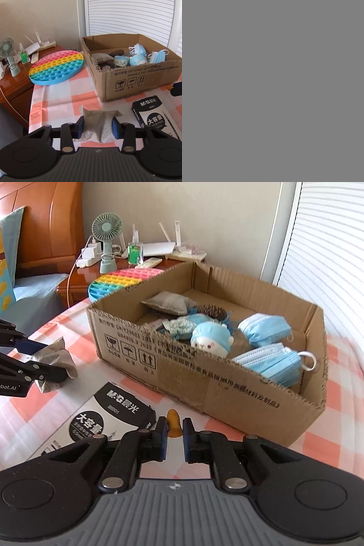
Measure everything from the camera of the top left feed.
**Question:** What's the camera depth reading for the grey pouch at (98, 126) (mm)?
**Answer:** About 133 mm from the camera.

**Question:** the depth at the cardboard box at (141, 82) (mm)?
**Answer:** Looks like 201 mm.

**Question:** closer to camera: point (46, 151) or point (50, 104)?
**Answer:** Looks like point (46, 151).

